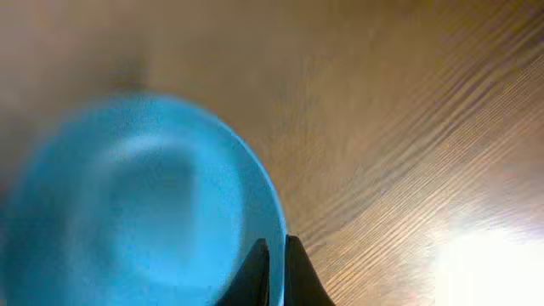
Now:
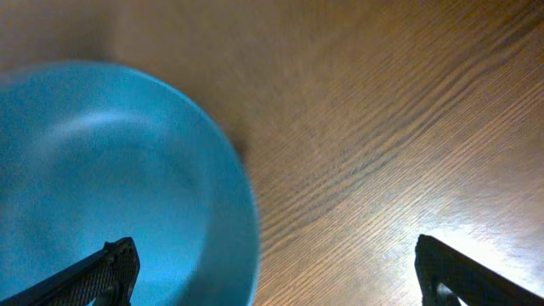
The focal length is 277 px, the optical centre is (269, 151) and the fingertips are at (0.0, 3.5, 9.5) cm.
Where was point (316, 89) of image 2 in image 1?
[337, 104]
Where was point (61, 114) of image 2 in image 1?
[115, 139]
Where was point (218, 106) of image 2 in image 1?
[247, 125]
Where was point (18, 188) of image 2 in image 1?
[81, 204]
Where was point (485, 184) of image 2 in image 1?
[515, 188]
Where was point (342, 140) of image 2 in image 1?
[364, 150]
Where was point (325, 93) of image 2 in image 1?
[345, 108]
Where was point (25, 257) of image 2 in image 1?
[89, 263]
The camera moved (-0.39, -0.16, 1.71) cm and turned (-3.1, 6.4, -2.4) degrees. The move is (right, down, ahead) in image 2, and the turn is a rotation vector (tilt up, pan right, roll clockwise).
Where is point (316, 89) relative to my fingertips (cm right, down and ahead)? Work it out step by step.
In image 1: (337, 104)
Lens distortion: small
Corrected for the turn = (337, 104) rotated by (3.1, -6.4, 2.4) degrees = (308, 92)
Shift in x = 308 - 316 = -8 px, too small to triangulate
Depth by eye ≈ 19.8 cm
Right of the camera = (x - centre x) · depth / focal length = (316 - 269) · 19.8 / 277 = 3.4 cm
Down from the camera = (y - centre y) · depth / focal length = (89 - 151) · 19.8 / 277 = -4.4 cm
From the fingertips = (right, down, depth) - fingertips = (3.4, -4.4, 19.8) - (0.0, 3.5, 9.5) = (3.4, -7.9, 10.3) cm
If I closed now, would that point be between the fingertips? no
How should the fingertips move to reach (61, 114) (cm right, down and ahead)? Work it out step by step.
In image 1: (115, 139)
Lens distortion: small, but the parallax is too slight for a reliable depth
Depth by eye ≈ 19.0 cm
Right of the camera ≈ -14.5 cm
Down from the camera ≈ -2.6 cm
From the fingertips = (right, down, depth) - fingertips = (-14.5, -2.6, 19.0) - (0.0, 3.5, 9.5) = (-14.5, -6.1, 9.5) cm
If I closed now, would that point be between the fingertips? no
